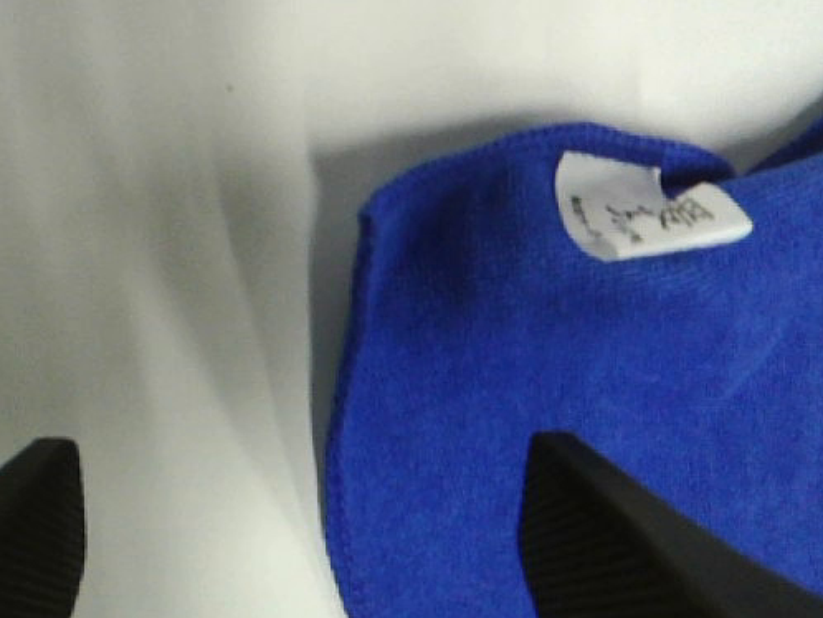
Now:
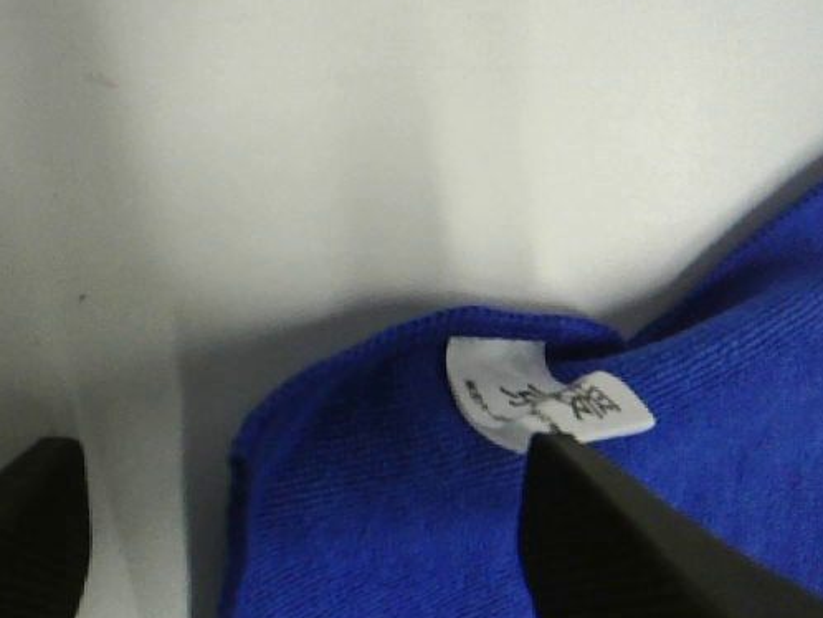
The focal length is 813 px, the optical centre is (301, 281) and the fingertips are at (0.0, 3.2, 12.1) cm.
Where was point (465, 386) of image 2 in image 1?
[570, 201]
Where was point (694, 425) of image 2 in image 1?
[800, 252]
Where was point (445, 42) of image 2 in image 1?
out of view
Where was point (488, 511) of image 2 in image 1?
[589, 317]
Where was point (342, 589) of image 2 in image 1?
[447, 383]
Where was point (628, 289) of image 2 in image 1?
[744, 123]
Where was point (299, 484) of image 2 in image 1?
[414, 280]
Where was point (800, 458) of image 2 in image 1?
out of view
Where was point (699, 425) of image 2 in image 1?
[806, 254]
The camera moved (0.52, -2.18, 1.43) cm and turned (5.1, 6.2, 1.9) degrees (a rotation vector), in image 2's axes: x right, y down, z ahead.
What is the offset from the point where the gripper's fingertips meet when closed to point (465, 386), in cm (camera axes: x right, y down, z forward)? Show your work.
In image 1: (570, 201)
Lens distortion: small
Corrected for the turn = (570, 201) rotated by (-5.1, -6.2, -1.9) degrees = (473, 268)
Disparity in y = 268 - 386 = -118 px
Pixels from centre = 268 - 281 = -13 px
Depth = (focal length * move down - pixels from centre * move ahead) / disparity = (813 * (-2.18) - (-13) * 1.43) / (-118) = (-1772.34 - (-18.59)) / (-118) = -1753.75 / (-118) = 14.9 cm
Right of the camera = (x - centre x) * depth / focal length = (465 - 301) * 14.9 / 813 = 3.0 cm
Down from the camera = (y - centre y) * depth / focal length = (386 - 281) * 14.9 / 813 = 1.9 cm
From the fingertips = (right, down, depth) - fingertips = (3.0, 1.9, 14.9) - (0.0, 3.2, 12.1) = (3.0, -1.3, 2.8) cm
Between the fingers? no
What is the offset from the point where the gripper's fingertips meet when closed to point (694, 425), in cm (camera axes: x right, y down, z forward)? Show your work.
In image 1: (800, 252)
Lens distortion: small
Corrected for the turn = (800, 252) rotated by (-5.1, -6.2, -1.9) degrees = (686, 310)
Disparity in y = 310 - 425 = -115 px
Pixels from centre = 310 - 281 = 29 px
Depth = (focal length * move down - pixels from centre * move ahead) / disparity = (813 * (-2.18) - 29 * 1.43) / (-115) = (-1772.34 - 41.47) / (-115) = -1813.81 / (-115) = 15.8 cm
Right of the camera = (x - centre x) * depth / focal length = (694 - 301) * 15.8 / 813 = 7.6 cm
Down from the camera = (y - centre y) * depth / focal length = (425 - 281) * 15.8 / 813 = 2.8 cm
From the fingertips = (right, down, depth) - fingertips = (7.6, 2.8, 15.8) - (0.0, 3.2, 12.1) = (7.6, -0.4, 3.7) cm
Between the fingers? no
